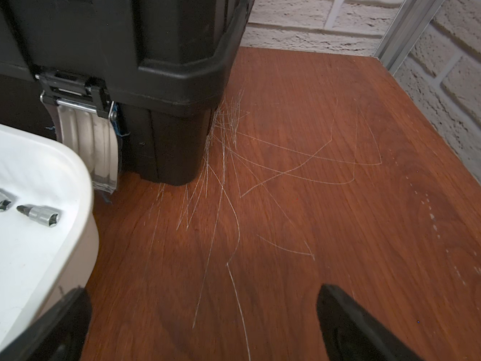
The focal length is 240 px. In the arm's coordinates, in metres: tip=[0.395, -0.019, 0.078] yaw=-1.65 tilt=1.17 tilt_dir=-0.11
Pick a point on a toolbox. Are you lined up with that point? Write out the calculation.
Toolbox: at (81, 47)
Where the gripper would land if lowered straight down: (198, 331)
Gap right in the image ~ -0.067 m
Gap up in the image ~ 0.097 m
Image right, in the arm's axes = (cos(yaw), sin(yaw)) = (cos(-1.65), sin(-1.65)) = (-0.079, -0.997)
Image up, in the arm's axes = (-sin(yaw), cos(yaw)) = (0.997, -0.079)
Move = gap right * image right + gap up * image up = -0.067 * (-0.079, -0.997) + 0.097 * (0.997, -0.079) = (0.102, 0.059) m
Goal = tip + move = (0.395, -0.019) + (0.102, 0.059) = (0.497, 0.040) m
Distance to move = sqrt(0.102**2 + 0.059**2) = 0.118 m
Lined up (within 0.02 m)? 0.118 >= 0.02, so no
